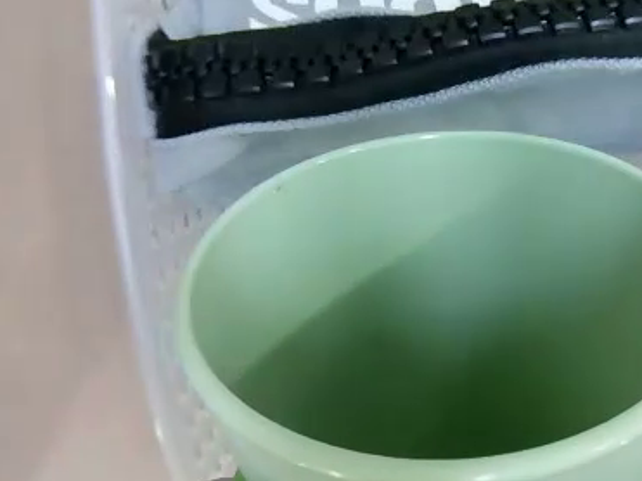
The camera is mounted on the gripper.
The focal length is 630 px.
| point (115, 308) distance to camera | 26 centimeters |
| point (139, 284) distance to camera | 17 centimeters |
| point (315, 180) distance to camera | 12 centimeters |
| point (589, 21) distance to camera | 12 centimeters |
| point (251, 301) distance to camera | 11 centimeters |
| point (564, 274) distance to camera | 12 centimeters |
